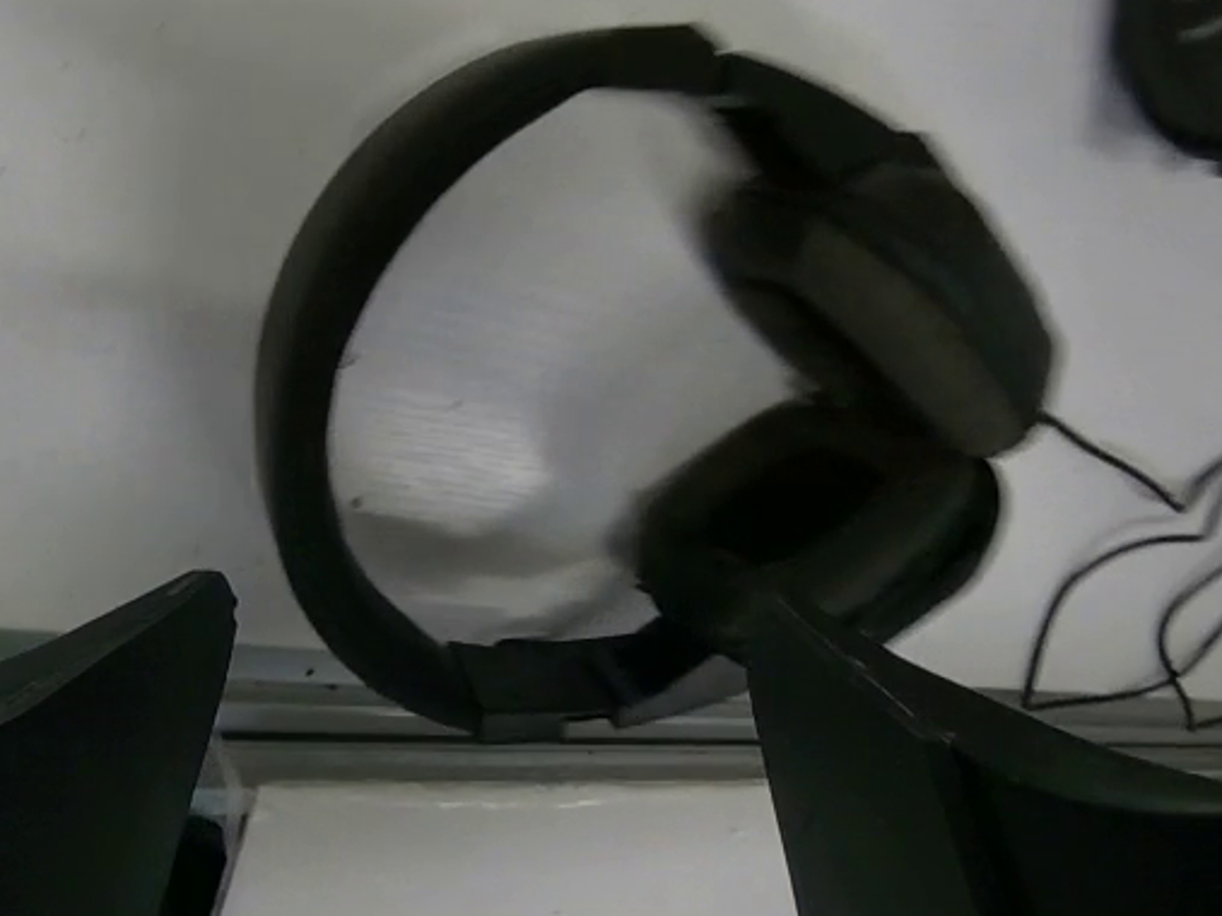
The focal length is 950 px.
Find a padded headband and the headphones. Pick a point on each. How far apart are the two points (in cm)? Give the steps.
Padded headband: at (512, 690), depth: about 23.6 cm
Headphones: at (849, 497), depth: about 23.8 cm
Difference in the image plane: about 9.7 cm
Depth difference = 23.8 - 23.6 = 0.2 cm
Straight-line distance = sqrt(difference in the image plane^2 + depth difference^2) = sqrt(9.7^2 + 0.2^2) = 9.7 cm
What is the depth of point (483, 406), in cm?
24.2
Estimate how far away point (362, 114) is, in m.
0.198
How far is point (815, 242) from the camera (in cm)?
19.4
